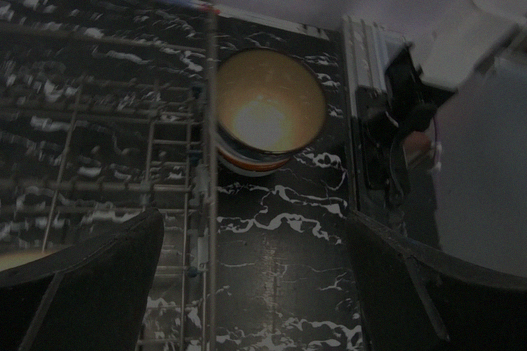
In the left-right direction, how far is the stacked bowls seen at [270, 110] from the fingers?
Right 1.5 centimetres

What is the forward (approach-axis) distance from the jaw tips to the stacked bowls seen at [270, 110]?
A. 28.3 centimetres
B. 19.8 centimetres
B

